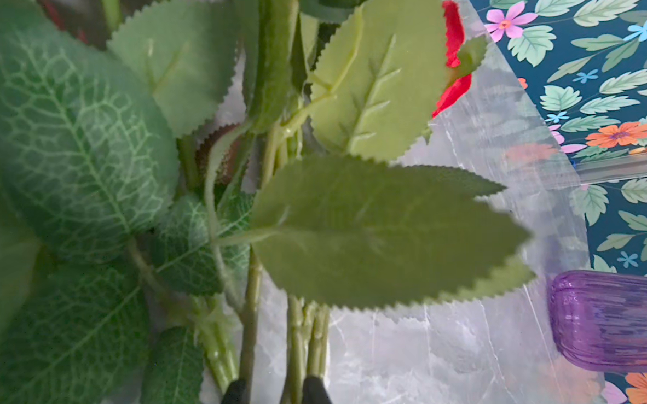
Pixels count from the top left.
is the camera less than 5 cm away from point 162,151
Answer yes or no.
No
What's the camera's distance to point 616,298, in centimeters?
43.7 cm
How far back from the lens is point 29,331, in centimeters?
6.8 cm
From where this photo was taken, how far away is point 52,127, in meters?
0.068 m
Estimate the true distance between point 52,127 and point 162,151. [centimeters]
2.3 cm
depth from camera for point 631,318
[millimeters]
428 mm
